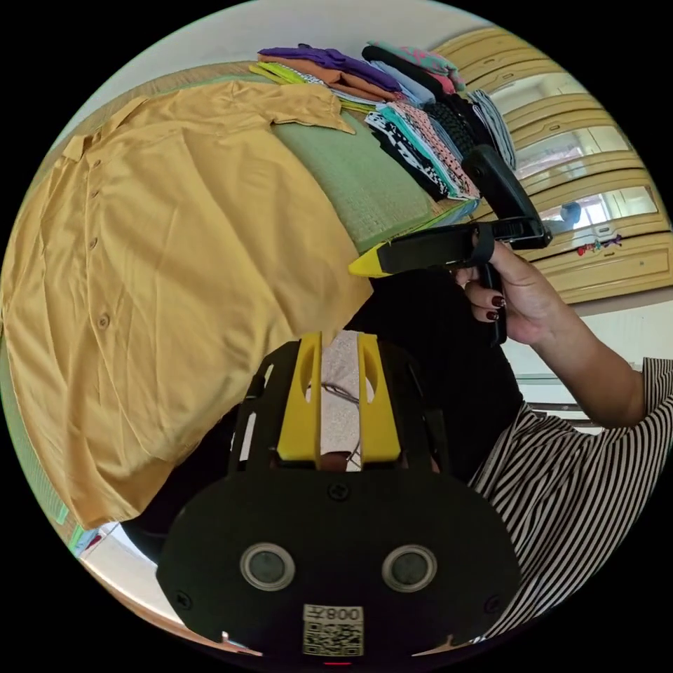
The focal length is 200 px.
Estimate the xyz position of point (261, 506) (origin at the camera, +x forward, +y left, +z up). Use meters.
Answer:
(0.041, 0.022, -0.046)

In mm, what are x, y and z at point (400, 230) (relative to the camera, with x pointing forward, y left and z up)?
(304, -108, 198)

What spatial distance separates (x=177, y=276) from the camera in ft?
0.492

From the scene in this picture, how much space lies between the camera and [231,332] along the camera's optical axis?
17.2 cm

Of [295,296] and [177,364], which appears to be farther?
[295,296]

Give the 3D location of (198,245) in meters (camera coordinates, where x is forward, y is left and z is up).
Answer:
(0.160, 0.147, 0.103)

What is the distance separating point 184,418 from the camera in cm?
14.6

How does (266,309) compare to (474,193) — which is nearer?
(266,309)

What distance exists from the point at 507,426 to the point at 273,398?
29.5 cm

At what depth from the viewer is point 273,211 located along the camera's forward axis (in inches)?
7.70

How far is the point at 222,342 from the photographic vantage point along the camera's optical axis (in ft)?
0.549

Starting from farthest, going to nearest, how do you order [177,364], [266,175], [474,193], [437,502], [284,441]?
[474,193], [266,175], [177,364], [284,441], [437,502]

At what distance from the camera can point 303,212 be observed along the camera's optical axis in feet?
0.695

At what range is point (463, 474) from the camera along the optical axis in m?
0.174

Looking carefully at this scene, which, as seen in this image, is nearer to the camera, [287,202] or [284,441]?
[284,441]

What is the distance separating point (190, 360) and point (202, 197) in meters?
0.190

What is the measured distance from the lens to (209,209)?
0.536 ft

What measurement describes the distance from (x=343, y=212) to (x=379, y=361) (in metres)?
0.255

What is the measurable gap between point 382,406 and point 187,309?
0.620ft

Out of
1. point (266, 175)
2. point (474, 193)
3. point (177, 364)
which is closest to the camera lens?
point (177, 364)

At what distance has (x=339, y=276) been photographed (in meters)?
0.231

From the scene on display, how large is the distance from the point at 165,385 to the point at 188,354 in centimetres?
3.8

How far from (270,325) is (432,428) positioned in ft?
0.552
